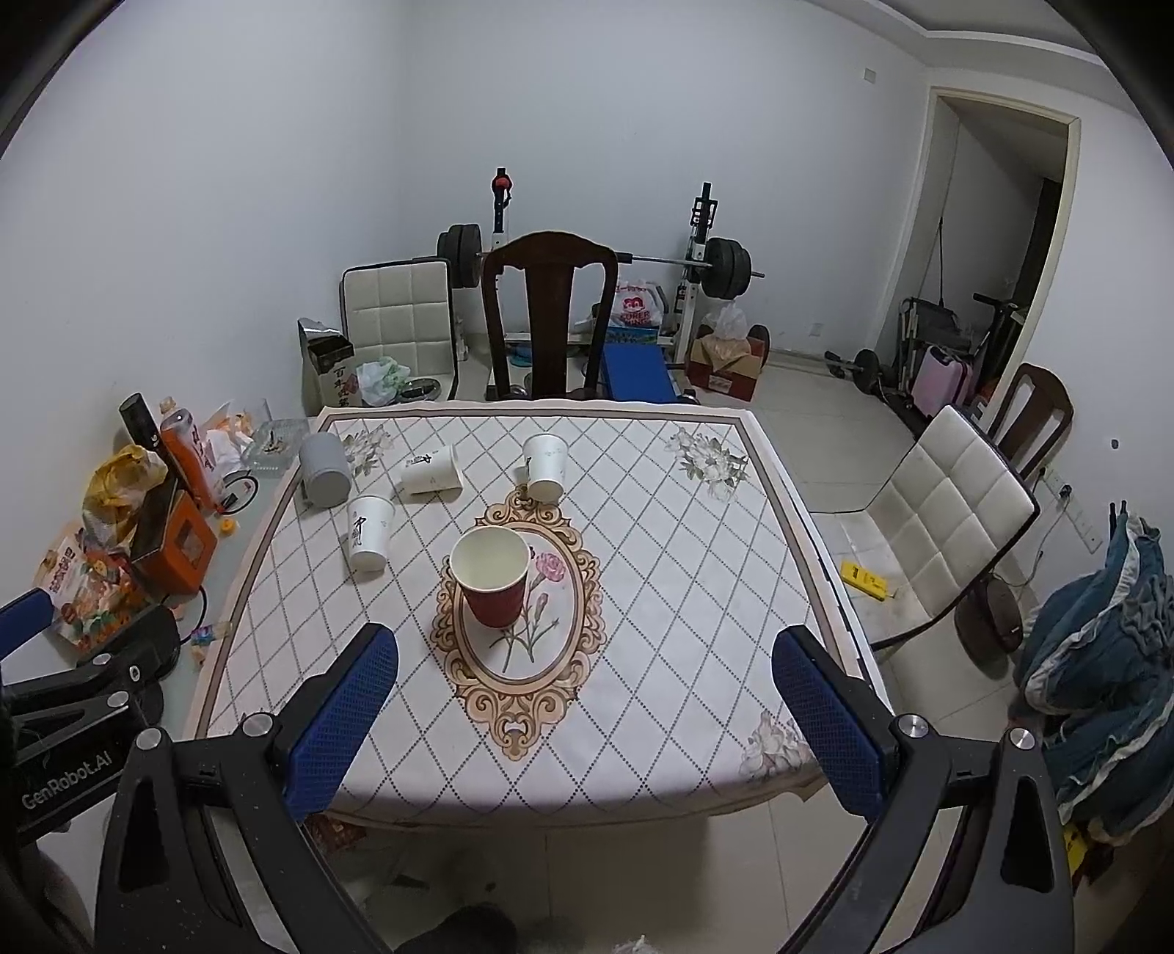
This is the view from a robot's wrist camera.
Question: Once the photo is flipped left to right, which side of the frame holds the grey mug, left or right?
Answer: Right.

Question: To centre the grey mug in the shot, which way should the camera pan, right or left?
Answer: Left.

